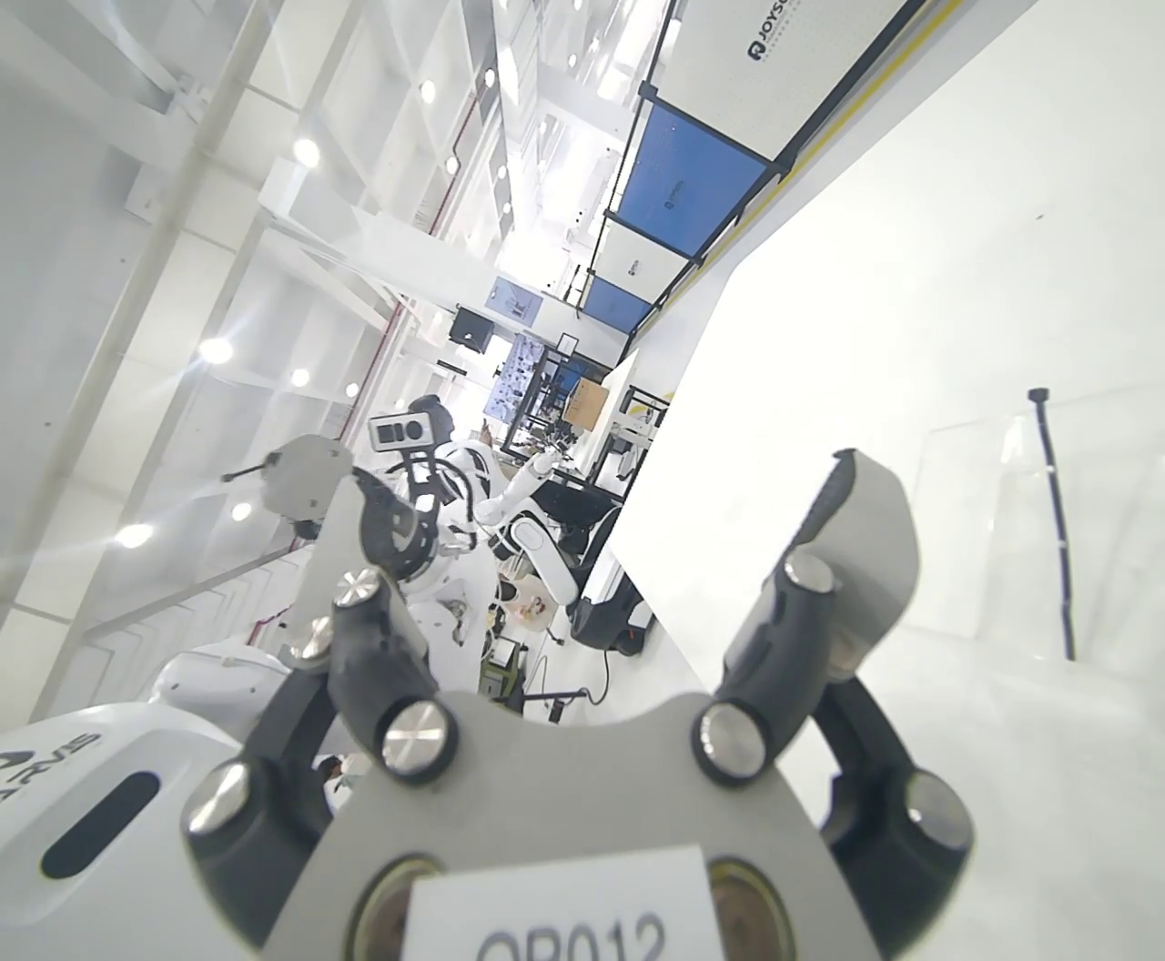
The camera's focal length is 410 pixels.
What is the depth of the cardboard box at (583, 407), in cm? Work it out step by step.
True size ~ 22.4 cm
Edges: (575, 426), (594, 382)
Apparent size = sqrt((594 - 575)**2 + (426 - 382)**2) = 48 px
Depth = focal length * true size / apparent size = 410 * 22.4 / 48 = 191.3 cm
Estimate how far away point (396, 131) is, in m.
5.07
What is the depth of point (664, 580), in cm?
49.4
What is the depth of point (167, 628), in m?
4.42
